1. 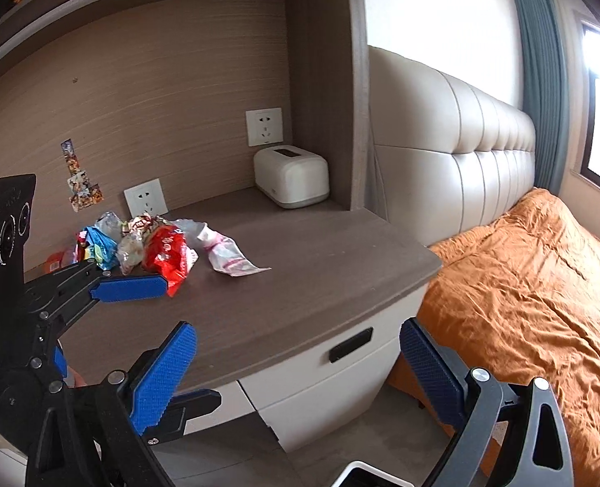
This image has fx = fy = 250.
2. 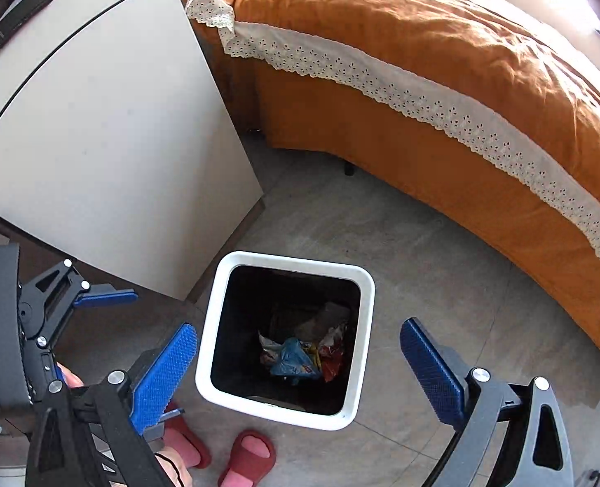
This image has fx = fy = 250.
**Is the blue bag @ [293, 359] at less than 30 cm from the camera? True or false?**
False

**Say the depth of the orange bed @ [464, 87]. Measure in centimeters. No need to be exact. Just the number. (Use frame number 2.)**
24

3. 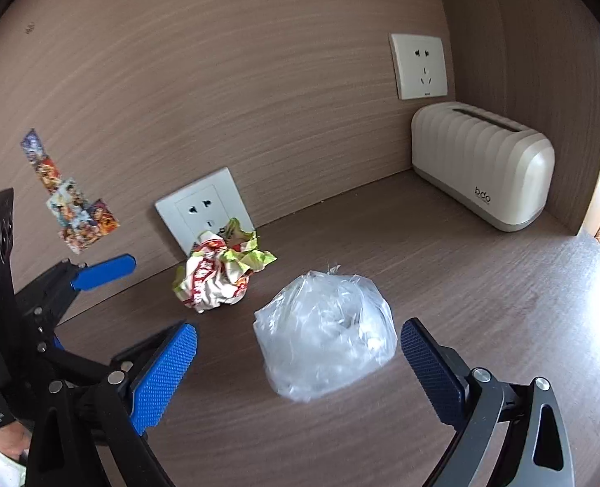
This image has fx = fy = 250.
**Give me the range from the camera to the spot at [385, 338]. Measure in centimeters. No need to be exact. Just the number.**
13

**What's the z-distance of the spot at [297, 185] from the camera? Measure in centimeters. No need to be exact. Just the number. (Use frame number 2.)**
73

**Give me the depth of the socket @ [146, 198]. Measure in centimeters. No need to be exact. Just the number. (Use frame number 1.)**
47

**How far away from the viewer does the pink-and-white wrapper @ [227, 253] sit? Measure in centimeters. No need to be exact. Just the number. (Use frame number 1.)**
37

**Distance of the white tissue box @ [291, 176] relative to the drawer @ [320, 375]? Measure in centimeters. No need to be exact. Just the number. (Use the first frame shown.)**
34

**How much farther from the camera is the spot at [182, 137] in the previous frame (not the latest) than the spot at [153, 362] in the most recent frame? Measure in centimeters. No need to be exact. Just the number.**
26

